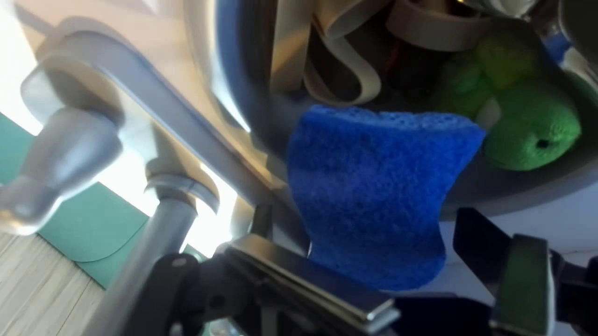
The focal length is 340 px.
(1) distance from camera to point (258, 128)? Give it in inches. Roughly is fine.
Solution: Approximately 6 inches.
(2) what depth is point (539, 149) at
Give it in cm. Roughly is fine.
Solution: Maybe 12 centimeters.
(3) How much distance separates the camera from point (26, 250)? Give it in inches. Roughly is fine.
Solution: Estimated at 53 inches.
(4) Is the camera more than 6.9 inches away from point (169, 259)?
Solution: no
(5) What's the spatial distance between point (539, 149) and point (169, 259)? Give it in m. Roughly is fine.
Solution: roughly 0.13 meters
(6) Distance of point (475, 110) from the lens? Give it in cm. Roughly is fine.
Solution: Point (475, 110) sits about 13 centimeters away.
